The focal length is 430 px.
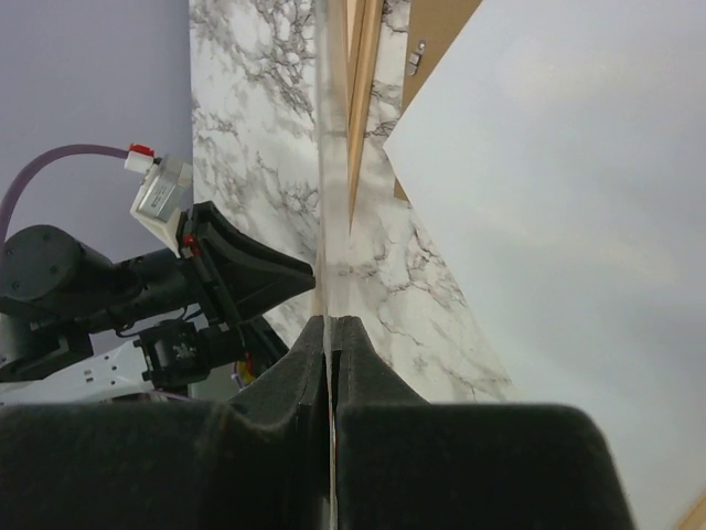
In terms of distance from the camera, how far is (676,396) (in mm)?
207

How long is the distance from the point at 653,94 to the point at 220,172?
0.558m

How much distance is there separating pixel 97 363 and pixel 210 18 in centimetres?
47.2

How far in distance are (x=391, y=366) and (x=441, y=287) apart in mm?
105

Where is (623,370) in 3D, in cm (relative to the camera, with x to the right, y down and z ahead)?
(14.0, 5.4, 22.4)

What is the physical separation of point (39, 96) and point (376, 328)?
60.1 centimetres

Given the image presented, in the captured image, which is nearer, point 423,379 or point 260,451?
point 260,451

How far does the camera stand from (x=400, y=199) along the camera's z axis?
1.110 feet

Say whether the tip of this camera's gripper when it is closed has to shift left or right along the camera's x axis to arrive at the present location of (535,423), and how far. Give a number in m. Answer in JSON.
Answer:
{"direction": "right", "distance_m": 0.020}

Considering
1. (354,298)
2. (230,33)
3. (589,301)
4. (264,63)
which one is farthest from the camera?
(230,33)

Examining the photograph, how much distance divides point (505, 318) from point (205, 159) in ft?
1.825

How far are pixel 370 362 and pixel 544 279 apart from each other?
187 millimetres

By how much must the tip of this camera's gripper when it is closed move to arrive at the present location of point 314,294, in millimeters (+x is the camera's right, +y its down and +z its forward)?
(-38, 9, 321)

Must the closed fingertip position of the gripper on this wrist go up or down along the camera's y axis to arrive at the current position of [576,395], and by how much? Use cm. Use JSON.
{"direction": "down", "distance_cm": 5.5}

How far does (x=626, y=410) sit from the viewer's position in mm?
227

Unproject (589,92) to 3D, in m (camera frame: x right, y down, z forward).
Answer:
(0.116, -0.087, 0.213)

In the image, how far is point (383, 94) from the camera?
13.04 inches

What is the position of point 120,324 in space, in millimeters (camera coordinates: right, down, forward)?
(-207, 50, 378)

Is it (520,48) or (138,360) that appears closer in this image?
(520,48)

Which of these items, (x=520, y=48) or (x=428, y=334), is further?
(x=428, y=334)

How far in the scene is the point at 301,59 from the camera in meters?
0.413

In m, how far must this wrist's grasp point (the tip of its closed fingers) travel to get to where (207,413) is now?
0.115

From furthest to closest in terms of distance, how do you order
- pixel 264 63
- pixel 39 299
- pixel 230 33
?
pixel 230 33, pixel 264 63, pixel 39 299

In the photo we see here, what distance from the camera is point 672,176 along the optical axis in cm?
19.2

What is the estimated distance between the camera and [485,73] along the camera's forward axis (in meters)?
0.256

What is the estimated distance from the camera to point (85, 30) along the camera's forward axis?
1.998ft

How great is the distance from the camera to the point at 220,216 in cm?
39.1
